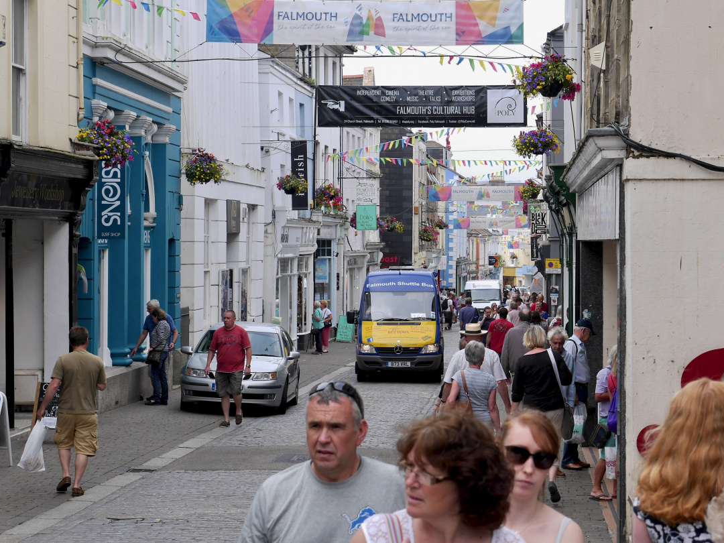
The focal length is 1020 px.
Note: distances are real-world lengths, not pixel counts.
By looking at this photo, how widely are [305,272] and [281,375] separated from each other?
21.5 m

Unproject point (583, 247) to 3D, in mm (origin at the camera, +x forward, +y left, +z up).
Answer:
(15183, -3325, 367)

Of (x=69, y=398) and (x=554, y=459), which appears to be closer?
(x=554, y=459)

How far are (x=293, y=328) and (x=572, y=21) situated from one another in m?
19.1

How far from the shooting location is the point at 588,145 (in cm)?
914

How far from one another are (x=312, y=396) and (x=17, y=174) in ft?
36.2

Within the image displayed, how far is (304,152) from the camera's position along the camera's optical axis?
32741mm

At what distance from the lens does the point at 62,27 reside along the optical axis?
15.7 m

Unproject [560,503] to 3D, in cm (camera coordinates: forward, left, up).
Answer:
(995, -195, -228)

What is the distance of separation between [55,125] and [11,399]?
4111 millimetres

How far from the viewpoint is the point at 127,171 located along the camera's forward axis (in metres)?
20.1

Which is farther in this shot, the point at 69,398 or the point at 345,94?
the point at 345,94

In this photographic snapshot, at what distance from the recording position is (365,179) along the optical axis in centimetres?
4673

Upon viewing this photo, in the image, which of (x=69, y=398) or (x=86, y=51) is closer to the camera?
(x=69, y=398)

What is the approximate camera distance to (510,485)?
301 cm

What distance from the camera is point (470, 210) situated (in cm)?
5896

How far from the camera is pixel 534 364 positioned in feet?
33.9

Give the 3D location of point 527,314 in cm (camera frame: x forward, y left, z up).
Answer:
(1562, -255, -67)

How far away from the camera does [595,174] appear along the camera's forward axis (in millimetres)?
10189

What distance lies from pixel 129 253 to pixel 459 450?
690 inches

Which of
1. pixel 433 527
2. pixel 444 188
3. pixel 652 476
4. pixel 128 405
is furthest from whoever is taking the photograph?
pixel 444 188

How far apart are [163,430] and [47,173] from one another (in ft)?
13.5

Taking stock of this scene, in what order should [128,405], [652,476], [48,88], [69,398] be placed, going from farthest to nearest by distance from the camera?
[128,405] > [48,88] > [69,398] > [652,476]
